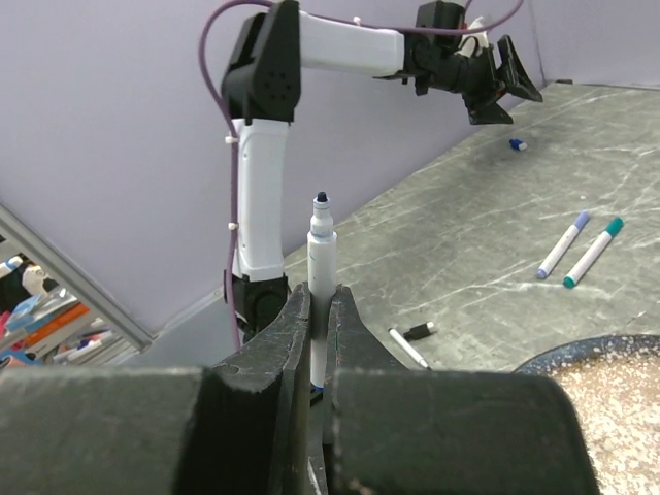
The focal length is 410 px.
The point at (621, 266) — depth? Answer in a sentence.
The distance between the lens and the point at (621, 266) is 0.464 metres.

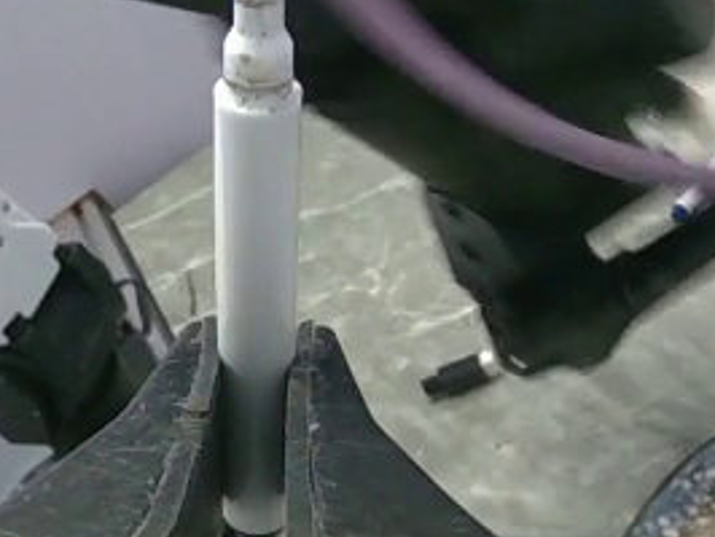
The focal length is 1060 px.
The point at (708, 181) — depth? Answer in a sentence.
The distance between the lens and the point at (708, 181) is 0.319 metres.

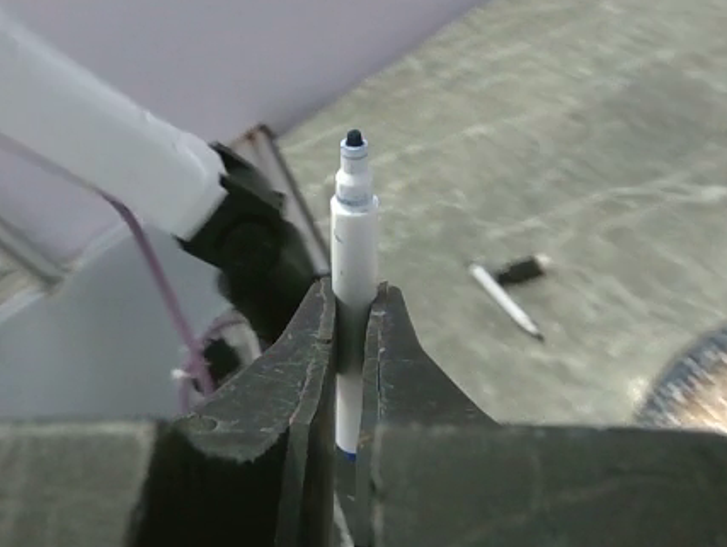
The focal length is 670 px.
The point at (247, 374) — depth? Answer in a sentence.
The distance between the lens and the point at (247, 374) is 0.095 metres.

